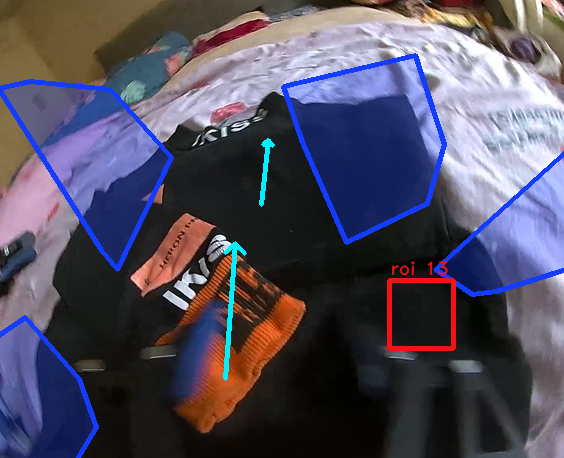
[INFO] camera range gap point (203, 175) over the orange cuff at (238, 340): 12.2 cm
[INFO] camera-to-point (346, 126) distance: 18.4 cm
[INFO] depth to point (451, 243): 10.3 cm
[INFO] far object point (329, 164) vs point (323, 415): Point (329, 164)
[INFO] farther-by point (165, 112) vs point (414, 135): 29.5 cm
